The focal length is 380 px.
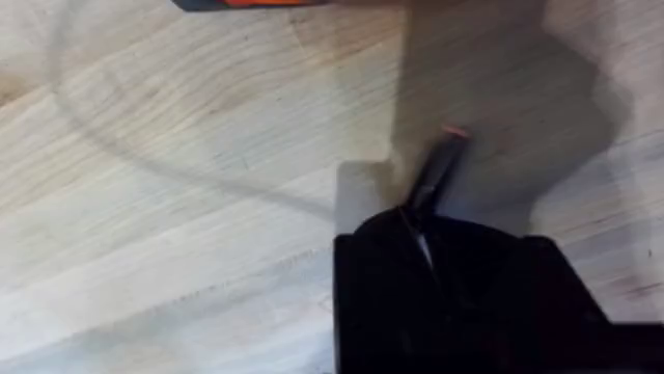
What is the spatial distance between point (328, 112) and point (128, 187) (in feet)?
0.378

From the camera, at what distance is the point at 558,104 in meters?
0.183

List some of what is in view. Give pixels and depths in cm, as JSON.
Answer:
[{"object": "pen", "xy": [436, 178], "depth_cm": 20.2}]

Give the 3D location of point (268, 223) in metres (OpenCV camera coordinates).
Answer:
(-0.034, 0.019, 0.214)

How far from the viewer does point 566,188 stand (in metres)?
0.204

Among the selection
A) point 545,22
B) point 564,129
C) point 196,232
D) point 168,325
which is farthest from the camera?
point 168,325

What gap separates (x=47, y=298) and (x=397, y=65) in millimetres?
253

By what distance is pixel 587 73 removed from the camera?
6.94 inches

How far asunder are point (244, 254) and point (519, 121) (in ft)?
0.541

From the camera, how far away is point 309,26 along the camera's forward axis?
0.167 metres

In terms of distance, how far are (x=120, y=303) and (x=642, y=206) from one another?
1.029ft

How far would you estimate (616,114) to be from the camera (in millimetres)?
185

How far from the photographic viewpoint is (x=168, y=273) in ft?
0.754

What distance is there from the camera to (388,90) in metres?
0.180

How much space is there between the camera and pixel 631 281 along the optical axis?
23.2 cm

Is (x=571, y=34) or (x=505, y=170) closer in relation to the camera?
(x=571, y=34)

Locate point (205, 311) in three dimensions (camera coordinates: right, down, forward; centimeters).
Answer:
(-7.9, 7.7, 24.3)

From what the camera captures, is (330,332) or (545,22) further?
(330,332)
